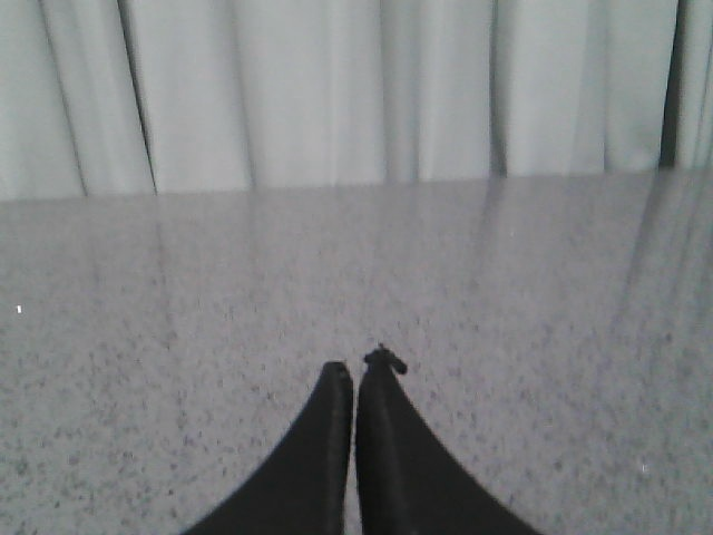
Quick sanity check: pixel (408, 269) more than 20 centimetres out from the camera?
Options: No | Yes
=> Yes
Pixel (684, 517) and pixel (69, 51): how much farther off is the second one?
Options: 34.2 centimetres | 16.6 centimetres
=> 34.2 centimetres
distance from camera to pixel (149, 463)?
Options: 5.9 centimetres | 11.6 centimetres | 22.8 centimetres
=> 22.8 centimetres
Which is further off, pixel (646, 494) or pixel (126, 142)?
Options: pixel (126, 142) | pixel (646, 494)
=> pixel (126, 142)
